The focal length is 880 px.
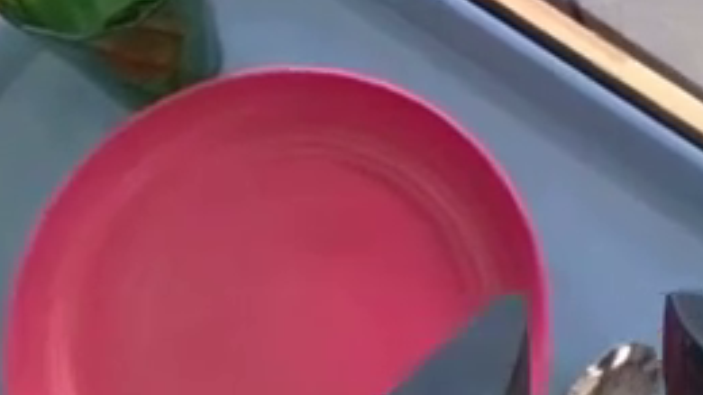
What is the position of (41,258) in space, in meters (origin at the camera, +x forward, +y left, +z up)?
(0.448, 0.142, -0.028)

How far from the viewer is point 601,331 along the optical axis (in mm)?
444

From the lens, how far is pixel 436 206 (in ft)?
1.49

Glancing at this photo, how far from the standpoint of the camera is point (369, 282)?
17.89 inches

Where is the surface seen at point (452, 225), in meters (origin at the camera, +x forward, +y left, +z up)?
(0.452, -0.053, -0.015)

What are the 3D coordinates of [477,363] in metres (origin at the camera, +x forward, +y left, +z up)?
(0.082, -0.012, -0.016)

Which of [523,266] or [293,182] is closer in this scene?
[523,266]

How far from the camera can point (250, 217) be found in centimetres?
46.9

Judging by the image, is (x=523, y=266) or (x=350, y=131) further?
(x=350, y=131)

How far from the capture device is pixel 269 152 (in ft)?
1.56

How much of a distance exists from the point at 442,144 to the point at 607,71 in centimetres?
10.6

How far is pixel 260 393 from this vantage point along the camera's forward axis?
0.44 m

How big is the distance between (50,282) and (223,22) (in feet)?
0.54

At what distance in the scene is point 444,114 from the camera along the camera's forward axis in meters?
0.44

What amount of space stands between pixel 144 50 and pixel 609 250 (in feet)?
0.82

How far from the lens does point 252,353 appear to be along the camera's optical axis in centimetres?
45.0

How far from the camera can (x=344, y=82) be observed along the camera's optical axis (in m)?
0.46

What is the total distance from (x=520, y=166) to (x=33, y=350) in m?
0.25

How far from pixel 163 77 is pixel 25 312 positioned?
0.413 feet
